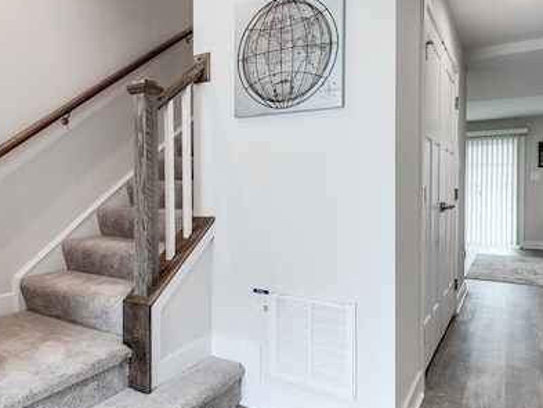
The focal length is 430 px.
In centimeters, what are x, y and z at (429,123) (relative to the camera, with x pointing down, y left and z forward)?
(-45, -87, 244)

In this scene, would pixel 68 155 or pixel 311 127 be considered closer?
pixel 311 127

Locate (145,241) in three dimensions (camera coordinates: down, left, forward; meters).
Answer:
(0.16, 0.54, 1.81)

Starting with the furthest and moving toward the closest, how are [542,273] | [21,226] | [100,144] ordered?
[542,273] > [100,144] > [21,226]

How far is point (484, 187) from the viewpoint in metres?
8.48

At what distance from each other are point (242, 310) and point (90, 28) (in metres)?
1.96

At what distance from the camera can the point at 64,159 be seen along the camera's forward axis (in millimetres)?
2480

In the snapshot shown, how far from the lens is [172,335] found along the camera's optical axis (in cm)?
194

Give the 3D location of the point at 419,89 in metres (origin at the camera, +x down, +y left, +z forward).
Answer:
(-0.56, -0.71, 2.13)

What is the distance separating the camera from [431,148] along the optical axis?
2.56 m

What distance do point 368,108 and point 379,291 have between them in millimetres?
737

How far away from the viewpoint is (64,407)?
1553 millimetres

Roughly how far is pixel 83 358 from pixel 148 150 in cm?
86

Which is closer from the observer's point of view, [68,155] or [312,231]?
[312,231]

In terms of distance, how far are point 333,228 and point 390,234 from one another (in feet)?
0.79

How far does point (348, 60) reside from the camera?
1.79m

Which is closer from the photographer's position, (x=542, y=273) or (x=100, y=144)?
(x=100, y=144)

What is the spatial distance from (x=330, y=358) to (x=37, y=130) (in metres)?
1.86

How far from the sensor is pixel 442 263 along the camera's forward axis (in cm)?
308

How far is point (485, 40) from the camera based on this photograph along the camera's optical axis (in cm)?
388

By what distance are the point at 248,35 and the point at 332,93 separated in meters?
0.53

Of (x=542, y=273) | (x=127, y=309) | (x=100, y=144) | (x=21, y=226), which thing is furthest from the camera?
(x=542, y=273)

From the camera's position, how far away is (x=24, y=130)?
2.26m
